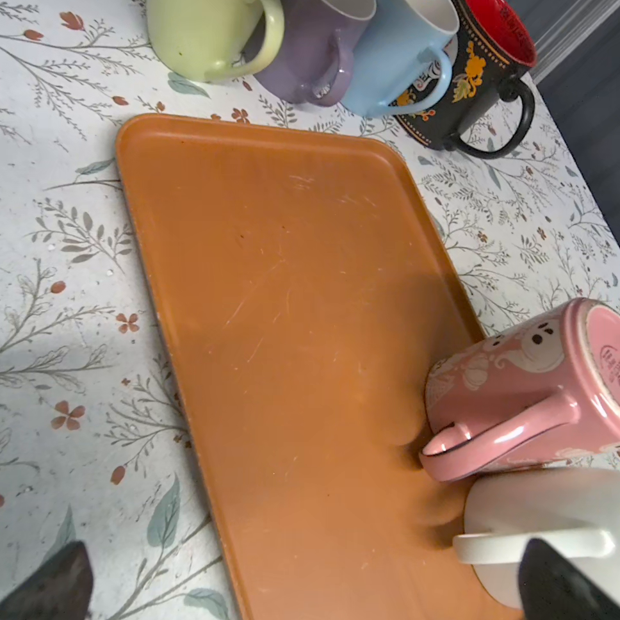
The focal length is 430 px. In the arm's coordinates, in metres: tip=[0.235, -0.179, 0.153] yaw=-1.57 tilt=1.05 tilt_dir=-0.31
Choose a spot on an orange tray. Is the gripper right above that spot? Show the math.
Orange tray: pixel (310, 300)
Going straight down, the gripper lands at: (159, 574)
Error right in the picture: about 0.079 m
Error up in the picture: about 0.159 m
Picture right, in the arm's axes = (cos(yaw), sin(yaw)) = (cos(-1.57), sin(-1.57)) = (0.001, -1.000)
Picture up, in the arm's axes = (-sin(yaw), cos(yaw)) = (1.000, 0.001)
Move = error right * picture right + error up * picture up = 0.079 * (0.001, -1.000) + 0.159 * (1.000, 0.001) = (0.159, -0.079) m
Target = tip + move = (0.235, -0.179) + (0.159, -0.079) = (0.394, -0.258) m
Distance to move = sqrt(0.159^2 + (-0.079)^2) = 0.178 m
Lined up (within 0.02 m)? 0.178 >= 0.02, so no
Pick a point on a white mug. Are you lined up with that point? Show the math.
White mug: pixel (601, 514)
Going straight down, the gripper lands at: (159, 574)
Error right in the picture: about 0.215 m
Error up in the picture: about 0.025 m
Picture right, in the arm's axes = (cos(yaw), sin(yaw)) = (cos(-1.57), sin(-1.57)) = (0.001, -1.000)
Picture up, in the arm's axes = (-sin(yaw), cos(yaw)) = (1.000, 0.001)
Move = error right * picture right + error up * picture up = 0.215 * (0.001, -1.000) + 0.025 * (1.000, 0.001) = (0.025, -0.215) m
Target = tip + move = (0.235, -0.179) + (0.025, -0.215) = (0.260, -0.394) m
Distance to move = sqrt(0.025^2 + (-0.215)^2) = 0.216 m
Lined up (within 0.02 m)? 0.216 >= 0.02, so no
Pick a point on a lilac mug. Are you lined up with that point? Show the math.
Lilac mug: pixel (323, 52)
Going straight down, the gripper lands at: (159, 574)
Error right in the picture: about 0.059 m
Error up in the picture: about 0.330 m
Picture right, in the arm's axes = (cos(yaw), sin(yaw)) = (cos(-1.57), sin(-1.57)) = (0.001, -1.000)
Picture up, in the arm's axes = (-sin(yaw), cos(yaw)) = (1.000, 0.001)
Move = error right * picture right + error up * picture up = 0.059 * (0.001, -1.000) + 0.330 * (1.000, 0.001) = (0.330, -0.059) m
Target = tip + move = (0.235, -0.179) + (0.330, -0.059) = (0.565, -0.238) m
Distance to move = sqrt(0.330^2 + (-0.059)^2) = 0.335 m
Lined up (within 0.02 m)? 0.335 >= 0.02, so no
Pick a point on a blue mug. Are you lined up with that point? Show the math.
Blue mug: pixel (413, 25)
Going straight down, the gripper lands at: (159, 574)
Error right in the picture: about 0.122 m
Error up in the picture: about 0.360 m
Picture right, in the arm's axes = (cos(yaw), sin(yaw)) = (cos(-1.57), sin(-1.57)) = (0.001, -1.000)
Picture up, in the arm's axes = (-sin(yaw), cos(yaw)) = (1.000, 0.001)
Move = error right * picture right + error up * picture up = 0.122 * (0.001, -1.000) + 0.360 * (1.000, 0.001) = (0.360, -0.122) m
Target = tip + move = (0.235, -0.179) + (0.360, -0.122) = (0.595, -0.301) m
Distance to move = sqrt(0.360^2 + (-0.122)^2) = 0.380 m
Lined up (within 0.02 m)? 0.380 >= 0.02, so no
